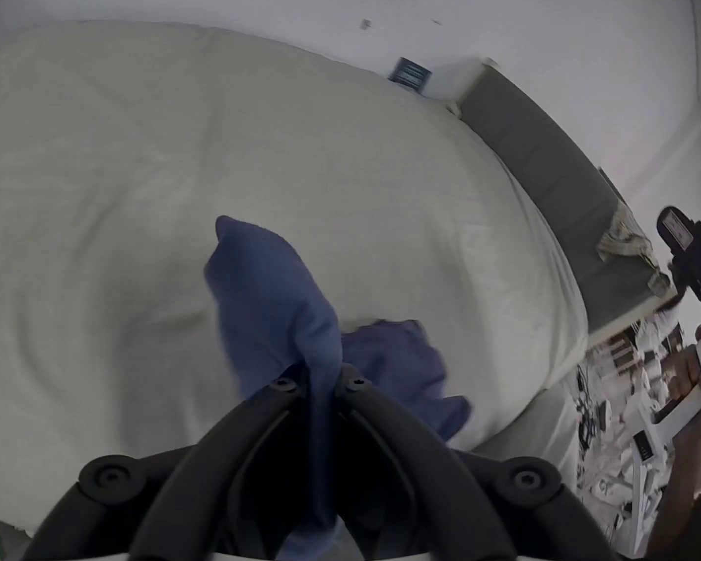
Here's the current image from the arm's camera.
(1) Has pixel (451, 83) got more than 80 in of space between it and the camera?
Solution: No
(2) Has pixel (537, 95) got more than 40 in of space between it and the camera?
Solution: Yes
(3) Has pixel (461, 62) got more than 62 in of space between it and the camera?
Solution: No
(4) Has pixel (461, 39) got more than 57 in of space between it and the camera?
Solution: No
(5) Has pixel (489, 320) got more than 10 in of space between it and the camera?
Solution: Yes
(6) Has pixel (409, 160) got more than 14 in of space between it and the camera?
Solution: Yes
